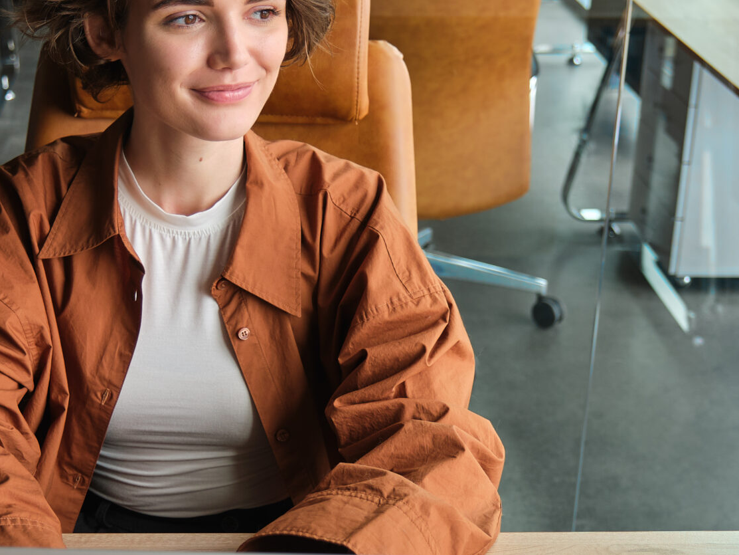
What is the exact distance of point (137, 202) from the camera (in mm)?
1409

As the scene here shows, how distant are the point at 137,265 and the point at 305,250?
0.18 metres

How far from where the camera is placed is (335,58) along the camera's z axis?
1.68 meters

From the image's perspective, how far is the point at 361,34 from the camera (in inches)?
66.6

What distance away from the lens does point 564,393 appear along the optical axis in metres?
2.73

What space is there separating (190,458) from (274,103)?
494 millimetres

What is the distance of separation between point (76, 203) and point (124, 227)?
6 centimetres

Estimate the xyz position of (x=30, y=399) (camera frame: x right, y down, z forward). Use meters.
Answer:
(-0.36, 0.13, 1.38)

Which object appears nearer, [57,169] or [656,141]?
[57,169]

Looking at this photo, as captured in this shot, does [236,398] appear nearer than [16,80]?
Yes

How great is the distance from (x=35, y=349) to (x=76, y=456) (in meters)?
0.15

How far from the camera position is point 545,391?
2721 millimetres

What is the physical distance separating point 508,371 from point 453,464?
5.05 feet

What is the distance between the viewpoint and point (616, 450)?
274 cm

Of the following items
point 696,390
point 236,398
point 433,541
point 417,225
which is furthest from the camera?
point 696,390

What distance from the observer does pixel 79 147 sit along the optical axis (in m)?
1.45

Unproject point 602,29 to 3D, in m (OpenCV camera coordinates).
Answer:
(0.41, -0.45, 2.45)

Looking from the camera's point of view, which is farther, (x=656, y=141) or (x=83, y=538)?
(x=656, y=141)

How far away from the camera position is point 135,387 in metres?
1.40

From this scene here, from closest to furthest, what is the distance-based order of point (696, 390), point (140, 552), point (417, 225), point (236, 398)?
1. point (140, 552)
2. point (236, 398)
3. point (417, 225)
4. point (696, 390)

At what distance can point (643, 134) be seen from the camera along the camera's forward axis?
100 inches

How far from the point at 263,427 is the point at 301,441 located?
45 millimetres

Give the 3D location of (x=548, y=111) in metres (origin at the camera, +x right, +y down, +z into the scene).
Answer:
(0.33, -0.31, 2.53)
